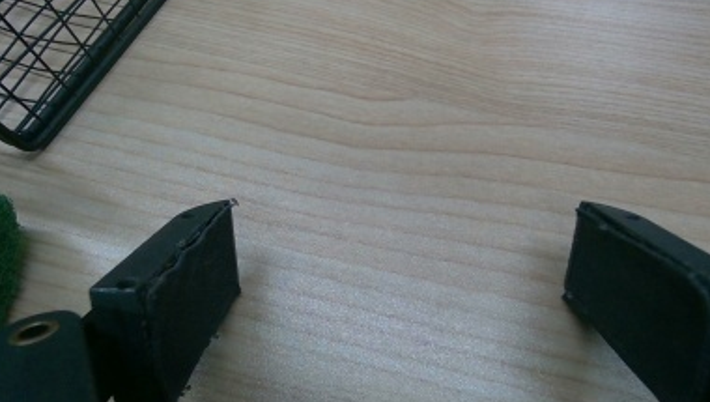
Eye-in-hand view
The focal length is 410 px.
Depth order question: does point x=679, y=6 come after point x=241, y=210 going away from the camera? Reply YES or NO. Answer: YES
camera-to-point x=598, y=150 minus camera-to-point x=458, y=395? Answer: Relative to the camera, point x=598, y=150 is deeper than point x=458, y=395 by 2.8 cm.
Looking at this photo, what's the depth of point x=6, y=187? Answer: As far as I can tell, point x=6, y=187 is 11.8 cm from the camera.
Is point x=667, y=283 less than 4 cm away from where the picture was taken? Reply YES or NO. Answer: NO
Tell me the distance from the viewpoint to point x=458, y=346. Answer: Measured from the camera, point x=458, y=346 is 9.4 cm away.
